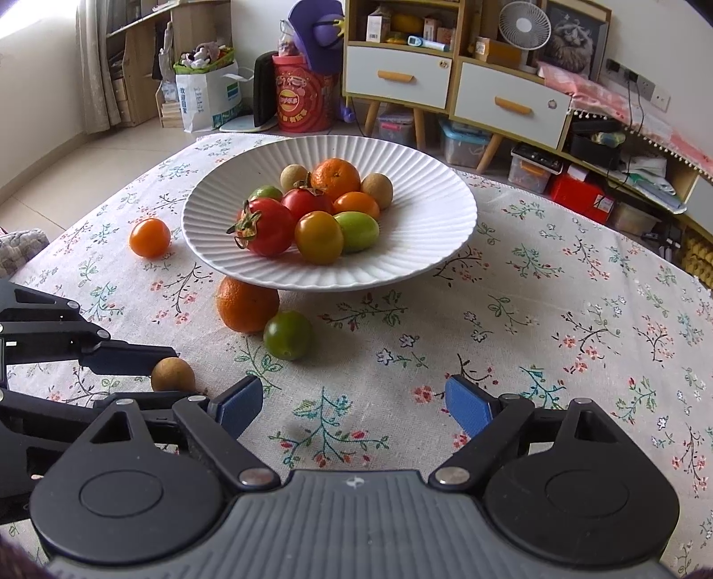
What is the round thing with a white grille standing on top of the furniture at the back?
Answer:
A small fan
From this vantage point, how far off is the drawer cabinet at (x=454, y=84) (cm)?
Answer:
85.0
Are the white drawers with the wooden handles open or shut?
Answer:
The white drawers are shut.
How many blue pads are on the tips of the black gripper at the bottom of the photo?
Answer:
Two
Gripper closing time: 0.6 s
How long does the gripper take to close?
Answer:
The gripper takes 0.6 s to close.
